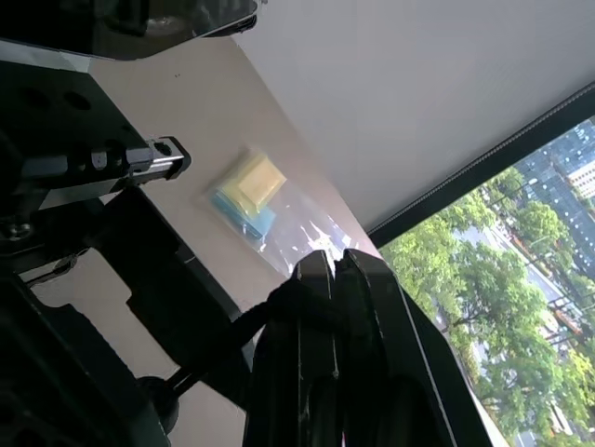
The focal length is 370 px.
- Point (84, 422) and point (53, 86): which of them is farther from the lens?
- point (53, 86)
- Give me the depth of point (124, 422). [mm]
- 73mm
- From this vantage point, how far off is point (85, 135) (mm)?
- 94mm
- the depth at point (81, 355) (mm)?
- 77mm
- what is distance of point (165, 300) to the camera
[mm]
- 128mm
